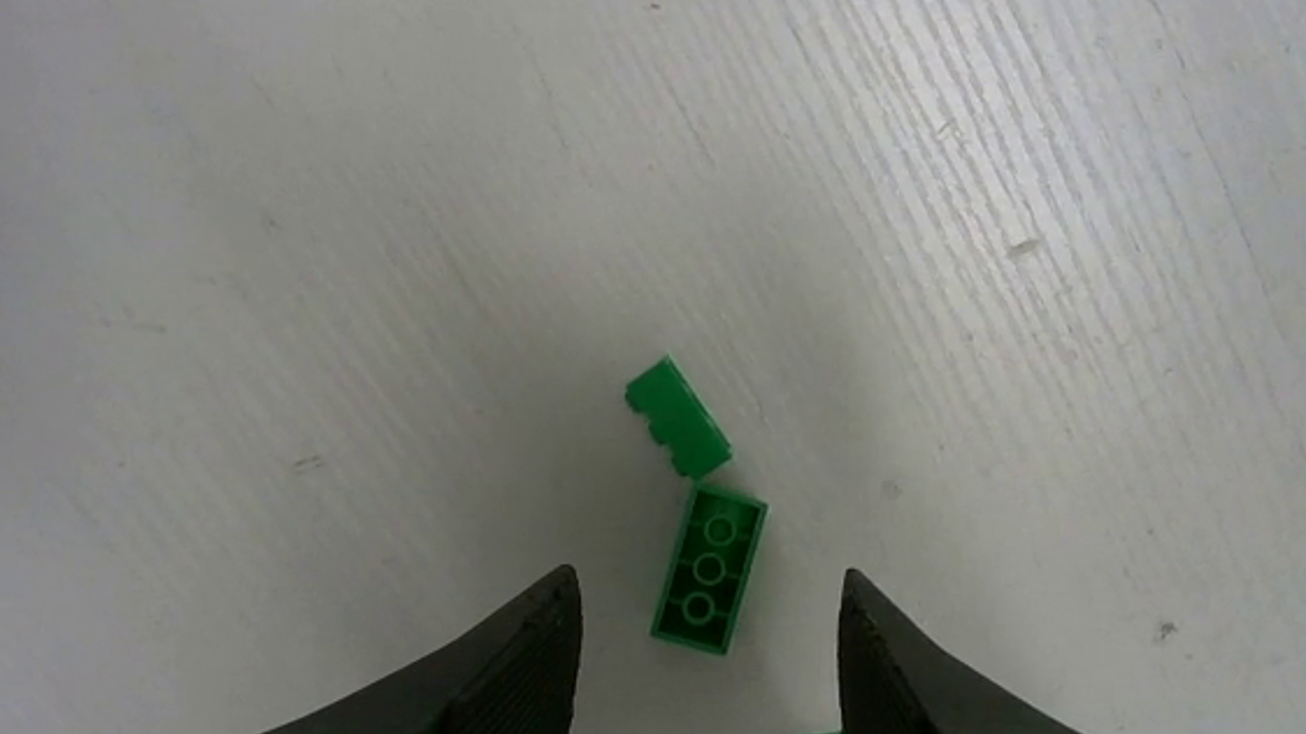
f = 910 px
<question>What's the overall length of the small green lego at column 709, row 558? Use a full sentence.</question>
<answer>The actual length of the small green lego at column 709, row 558 is close to 3.2 centimetres.</answer>
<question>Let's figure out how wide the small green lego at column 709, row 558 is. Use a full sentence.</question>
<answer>The physical width of the small green lego at column 709, row 558 comes out to 1.6 centimetres.</answer>
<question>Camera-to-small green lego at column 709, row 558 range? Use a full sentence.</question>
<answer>The z-distance from the camera to the small green lego at column 709, row 558 is 18.5 centimetres.</answer>
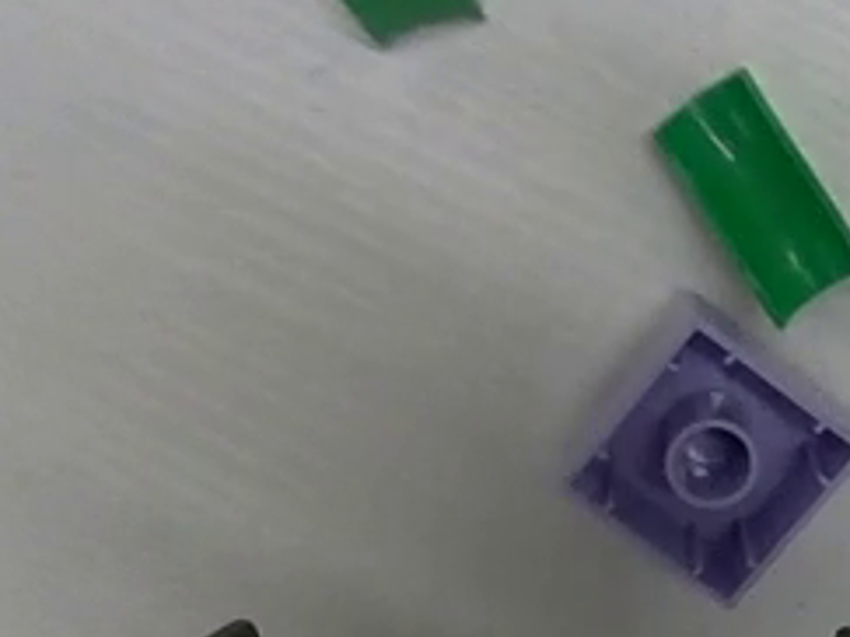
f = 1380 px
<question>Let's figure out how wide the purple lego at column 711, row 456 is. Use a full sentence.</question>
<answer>The physical width of the purple lego at column 711, row 456 comes out to 3.3 centimetres.</answer>
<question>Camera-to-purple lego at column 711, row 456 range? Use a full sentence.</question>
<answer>The z-distance from the camera to the purple lego at column 711, row 456 is 19.6 centimetres.</answer>
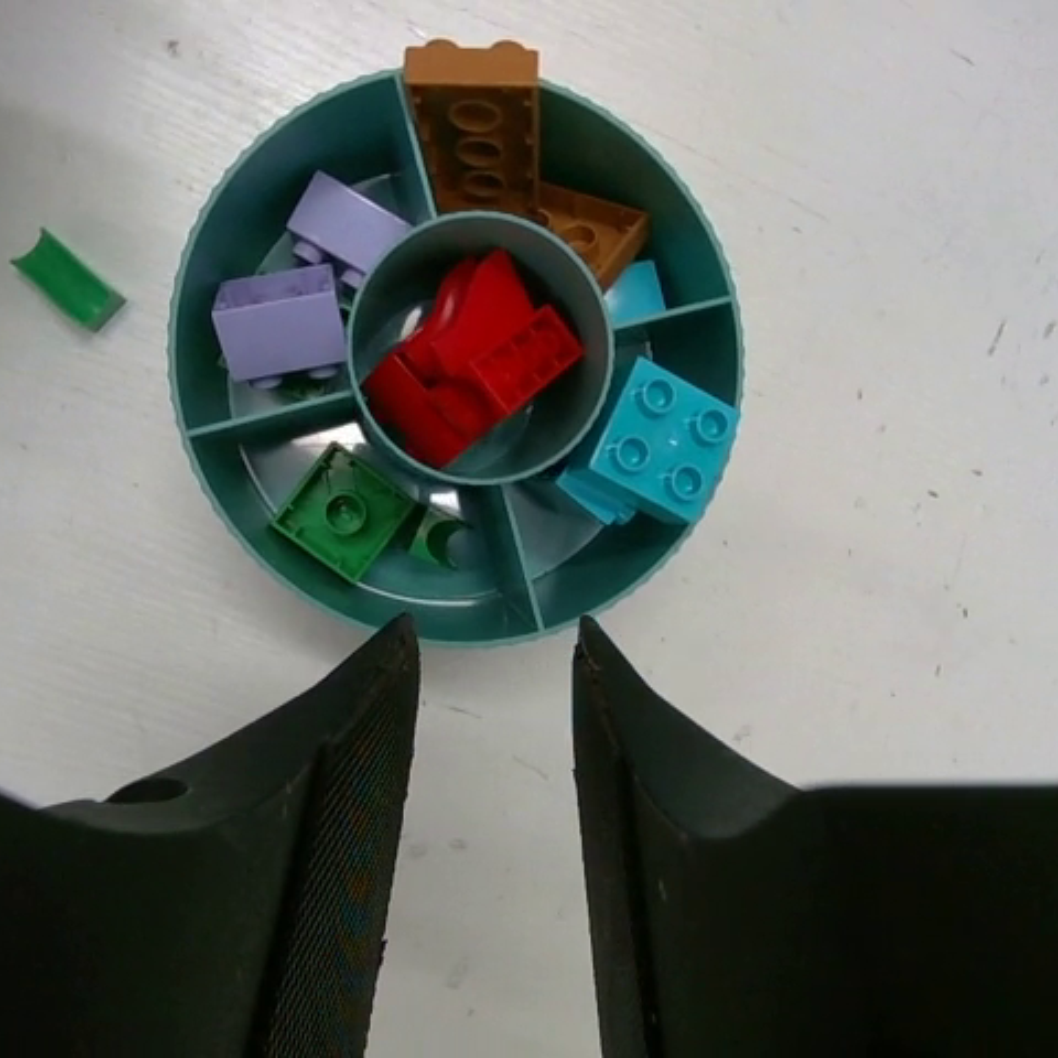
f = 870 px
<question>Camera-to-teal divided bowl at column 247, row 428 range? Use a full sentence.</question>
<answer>The z-distance from the camera to the teal divided bowl at column 247, row 428 is 22.6 centimetres.</answer>
